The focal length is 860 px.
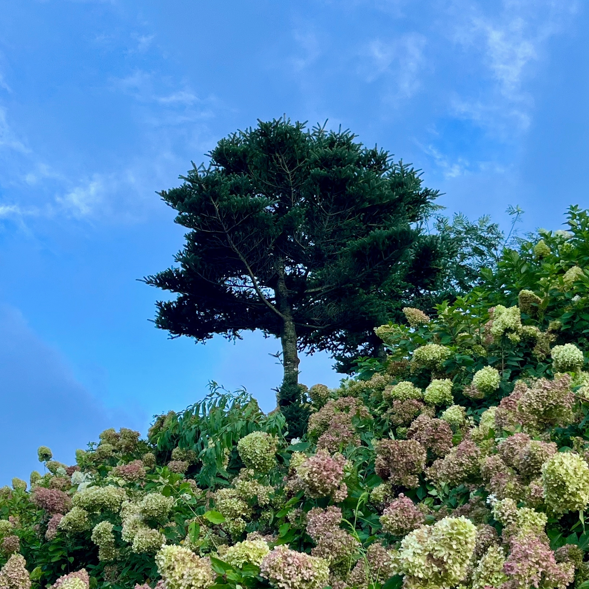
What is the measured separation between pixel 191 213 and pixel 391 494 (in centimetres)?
1445

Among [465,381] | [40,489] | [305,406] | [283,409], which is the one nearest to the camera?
[465,381]

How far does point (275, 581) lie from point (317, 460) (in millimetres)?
1747

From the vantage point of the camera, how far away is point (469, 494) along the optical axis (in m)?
4.39

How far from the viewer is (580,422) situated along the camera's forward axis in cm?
432

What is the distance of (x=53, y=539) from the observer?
6340 millimetres

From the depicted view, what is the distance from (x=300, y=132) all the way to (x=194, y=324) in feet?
16.6

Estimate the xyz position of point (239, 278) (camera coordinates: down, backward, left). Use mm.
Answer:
(-371, -19694, 1261)

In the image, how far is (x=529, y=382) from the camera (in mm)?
5375

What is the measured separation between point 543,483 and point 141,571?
2.96 metres

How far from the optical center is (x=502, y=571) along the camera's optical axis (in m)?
2.83

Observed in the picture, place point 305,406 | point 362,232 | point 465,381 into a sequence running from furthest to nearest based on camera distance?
point 362,232 → point 305,406 → point 465,381

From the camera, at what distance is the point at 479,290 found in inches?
330

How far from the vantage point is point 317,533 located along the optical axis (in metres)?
4.07

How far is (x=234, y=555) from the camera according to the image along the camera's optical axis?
2701 mm

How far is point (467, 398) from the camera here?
6046mm

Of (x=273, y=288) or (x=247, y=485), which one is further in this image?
(x=273, y=288)

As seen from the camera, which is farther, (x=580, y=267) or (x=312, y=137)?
(x=312, y=137)

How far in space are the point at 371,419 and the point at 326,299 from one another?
13.4m

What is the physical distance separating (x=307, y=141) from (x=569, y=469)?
1729 cm

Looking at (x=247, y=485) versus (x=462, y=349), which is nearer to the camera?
(x=247, y=485)

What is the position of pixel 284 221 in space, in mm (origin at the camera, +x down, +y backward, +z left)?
(-1583, -18815, 209)

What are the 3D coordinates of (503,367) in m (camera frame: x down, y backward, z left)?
(0.53, -6.22, -1.51)
